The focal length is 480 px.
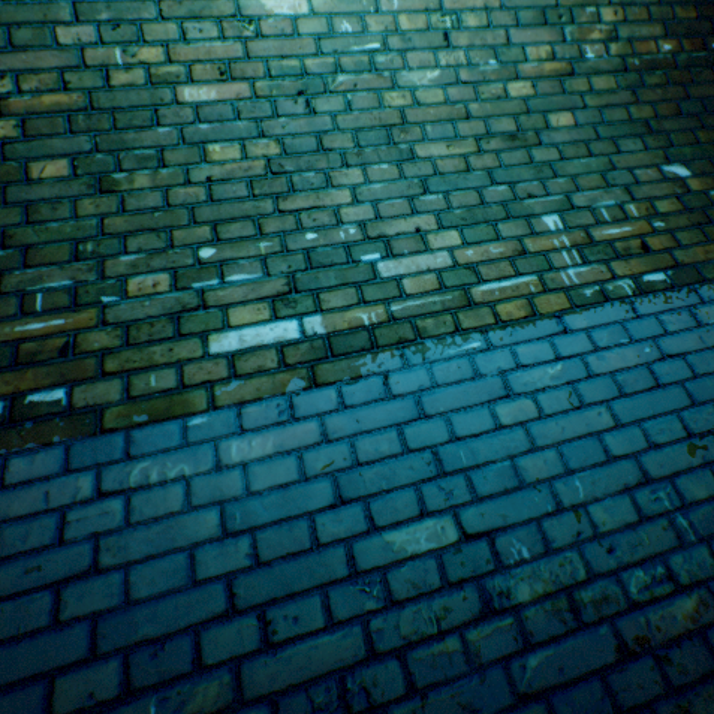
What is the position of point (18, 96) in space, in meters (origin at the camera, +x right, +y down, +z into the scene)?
(-1.28, -1.00, 1.88)

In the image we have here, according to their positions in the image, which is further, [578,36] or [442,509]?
[578,36]

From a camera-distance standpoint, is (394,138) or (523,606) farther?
(394,138)

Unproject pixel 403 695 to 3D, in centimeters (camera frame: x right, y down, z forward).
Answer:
(12, 79, 120)

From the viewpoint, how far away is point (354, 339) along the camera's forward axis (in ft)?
5.43

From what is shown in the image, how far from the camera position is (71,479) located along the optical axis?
1430 mm

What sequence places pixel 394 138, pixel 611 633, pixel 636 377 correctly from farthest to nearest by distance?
pixel 394 138, pixel 636 377, pixel 611 633

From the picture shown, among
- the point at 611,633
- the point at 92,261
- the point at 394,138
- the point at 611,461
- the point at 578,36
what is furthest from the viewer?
the point at 578,36

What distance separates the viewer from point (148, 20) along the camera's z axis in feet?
6.36

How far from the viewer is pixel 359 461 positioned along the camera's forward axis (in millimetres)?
1463

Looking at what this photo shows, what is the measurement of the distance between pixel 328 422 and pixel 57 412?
0.79 m

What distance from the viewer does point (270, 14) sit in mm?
2003

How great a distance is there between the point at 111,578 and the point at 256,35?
2.06m

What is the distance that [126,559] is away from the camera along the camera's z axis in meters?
1.34

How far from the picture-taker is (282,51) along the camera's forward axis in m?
2.01

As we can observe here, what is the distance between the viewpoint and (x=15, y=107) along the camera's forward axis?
187 cm

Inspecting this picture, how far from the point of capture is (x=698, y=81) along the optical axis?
228cm

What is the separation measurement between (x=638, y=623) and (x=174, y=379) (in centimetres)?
149

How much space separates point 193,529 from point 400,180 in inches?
58.1

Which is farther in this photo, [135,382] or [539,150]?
[539,150]

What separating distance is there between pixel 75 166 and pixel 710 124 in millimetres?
2934

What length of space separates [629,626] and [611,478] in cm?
39

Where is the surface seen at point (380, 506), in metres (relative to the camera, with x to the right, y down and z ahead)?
(0.07, 0.42, 1.41)
